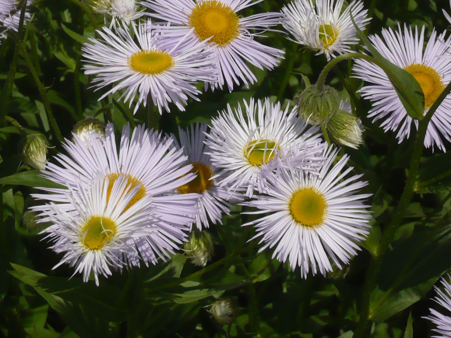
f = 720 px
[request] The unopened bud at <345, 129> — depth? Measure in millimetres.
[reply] That's 230 mm.
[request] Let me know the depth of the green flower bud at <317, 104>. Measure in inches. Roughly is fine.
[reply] Estimated at 8 in.
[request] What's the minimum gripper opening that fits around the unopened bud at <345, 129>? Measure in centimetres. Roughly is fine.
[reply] Somewhere near 1 cm.
